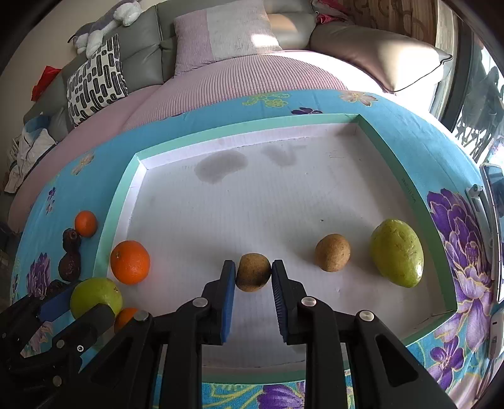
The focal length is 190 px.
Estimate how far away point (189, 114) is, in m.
0.309
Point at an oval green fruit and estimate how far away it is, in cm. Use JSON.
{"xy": [396, 247], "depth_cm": 9.7}
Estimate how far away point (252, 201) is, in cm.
17.6
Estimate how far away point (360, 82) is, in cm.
33.3
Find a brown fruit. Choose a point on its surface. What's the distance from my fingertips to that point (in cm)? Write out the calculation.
Where the fingertips would meet: at (252, 269), depth ~ 12.9 cm
Brown fruit: at (254, 269), depth ~ 11.7 cm
Forward = object depth - fingertip depth = 11.7 - 12.9 = -1.2 cm
Right of the fingertips ~ 0.1 cm
Down from the fingertips ~ -0.4 cm
Total distance = sqrt(forward**2 + right**2 + down**2) = sqrt((-1.2)**2 + 0.1**2 + (-0.4)**2) = 1.3 cm
